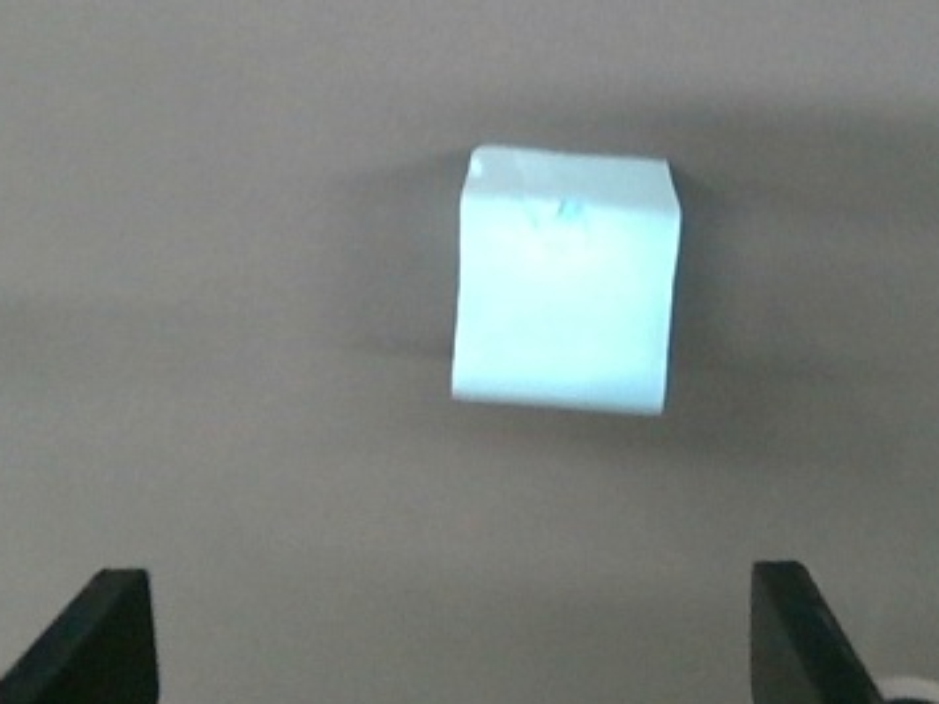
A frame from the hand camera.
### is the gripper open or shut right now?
it's open, with its two fingers spread wide apart.

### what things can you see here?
a pale blue-white block, two dark gripper fingers and a bit of something white in the bottom right corner, all against a plain greyish surface.

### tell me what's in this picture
a pale, bluish-white block sits on a plain grey-brown surface, with the two dark fingers of a gripper poking in at the bottom.

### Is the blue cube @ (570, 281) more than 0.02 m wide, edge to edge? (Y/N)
Y

